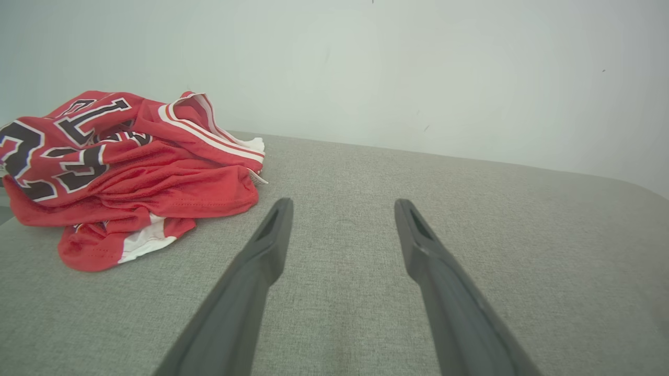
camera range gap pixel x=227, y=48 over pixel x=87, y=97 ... 288 mm.
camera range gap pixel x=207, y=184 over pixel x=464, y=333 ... 187 mm.
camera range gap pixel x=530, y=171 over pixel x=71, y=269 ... 247 mm.
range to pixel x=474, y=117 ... 619 mm.
